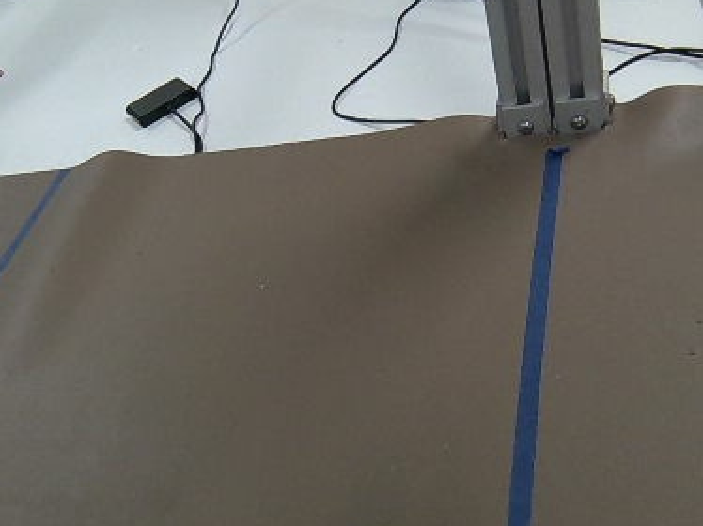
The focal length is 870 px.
the point at (224,134) distance to camera	91 cm.
the point at (207,513) depth value	42 cm.
the point at (29,190) range from camera	71 cm.
depth reading for the point at (200,380)	49 cm.
camera depth of the point at (326,92)	92 cm.
straight-line distance the point at (224,134) to the point at (104,333)	41 cm.
depth at the point at (104,333)	55 cm.
